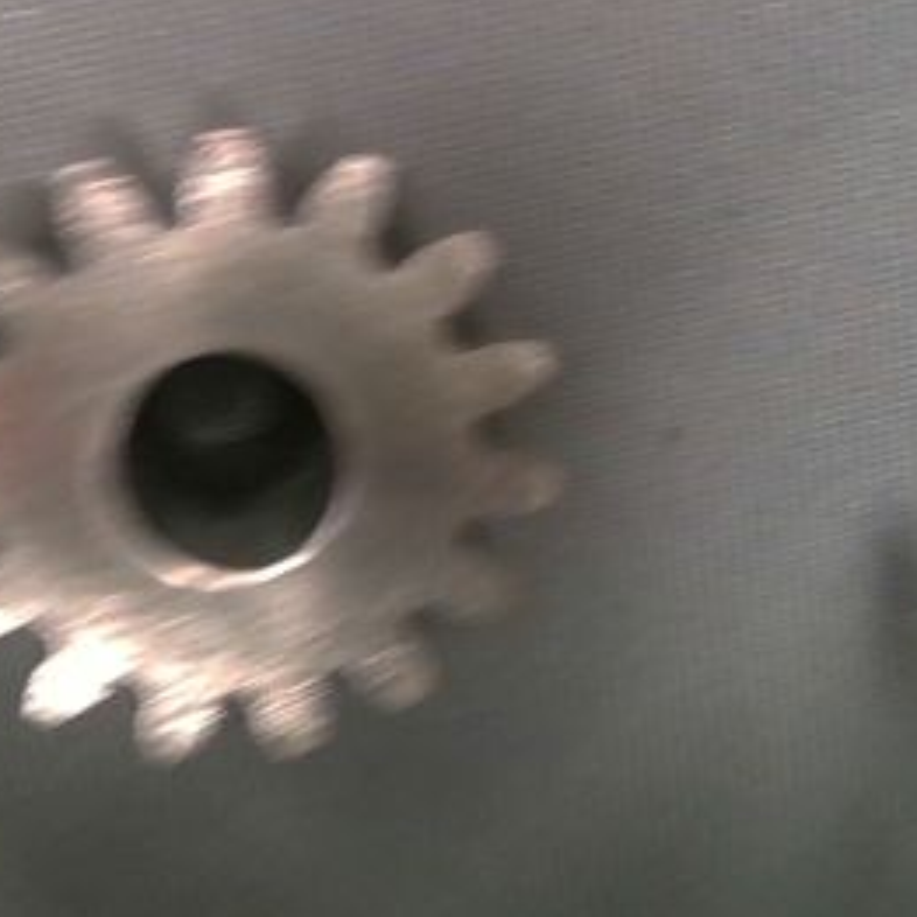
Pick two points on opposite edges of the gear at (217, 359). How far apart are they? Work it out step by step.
Physical span ≈ 3.8 cm
Opposite edges: (211, 134), (228, 701)
Apparent span = √((228 − 211)² + (701 − 134)²) = 567 px
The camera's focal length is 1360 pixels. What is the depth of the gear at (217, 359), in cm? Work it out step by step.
Depth = focal length × physical span / apparent span = 1360 × 3.8 / 567 = 9.1 cm
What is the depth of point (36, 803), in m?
0.115
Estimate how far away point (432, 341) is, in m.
0.086
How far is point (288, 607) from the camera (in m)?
0.090
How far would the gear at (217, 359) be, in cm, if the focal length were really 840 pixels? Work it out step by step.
Depth = focal length × physical span / apparent span = 840 × 3.8 / 567 = 5.6 cm
